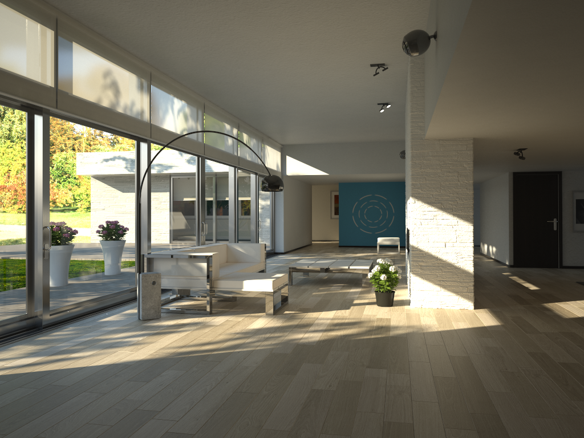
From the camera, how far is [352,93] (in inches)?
323

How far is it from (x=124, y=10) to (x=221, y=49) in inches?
54.2

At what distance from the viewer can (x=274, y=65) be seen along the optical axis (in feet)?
21.8

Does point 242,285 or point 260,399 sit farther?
point 242,285

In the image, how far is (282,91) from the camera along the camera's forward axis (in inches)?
317

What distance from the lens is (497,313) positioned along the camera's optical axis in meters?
5.52

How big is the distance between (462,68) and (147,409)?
268 cm

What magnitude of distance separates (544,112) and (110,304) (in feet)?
16.3

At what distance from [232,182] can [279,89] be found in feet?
9.06

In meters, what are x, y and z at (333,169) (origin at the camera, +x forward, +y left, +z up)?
(13.82, -1.15, 1.19)

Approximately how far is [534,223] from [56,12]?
9263mm

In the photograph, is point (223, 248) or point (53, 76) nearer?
point (53, 76)

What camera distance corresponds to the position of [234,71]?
6931 millimetres

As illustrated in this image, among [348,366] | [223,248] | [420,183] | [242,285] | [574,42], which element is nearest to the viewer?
[574,42]

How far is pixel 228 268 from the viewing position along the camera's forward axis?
6692 millimetres

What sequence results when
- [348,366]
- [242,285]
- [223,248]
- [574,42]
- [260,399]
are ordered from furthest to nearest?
[223,248] → [242,285] → [348,366] → [260,399] → [574,42]

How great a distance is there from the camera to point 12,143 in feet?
15.1

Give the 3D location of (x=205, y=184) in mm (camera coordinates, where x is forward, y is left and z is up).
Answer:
(8727, 1491, 483)

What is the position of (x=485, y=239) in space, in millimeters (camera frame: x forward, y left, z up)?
(13116, -5022, -709)

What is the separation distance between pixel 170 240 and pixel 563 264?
775cm

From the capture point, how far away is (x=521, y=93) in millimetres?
3680

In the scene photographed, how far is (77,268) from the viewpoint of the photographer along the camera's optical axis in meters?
5.39
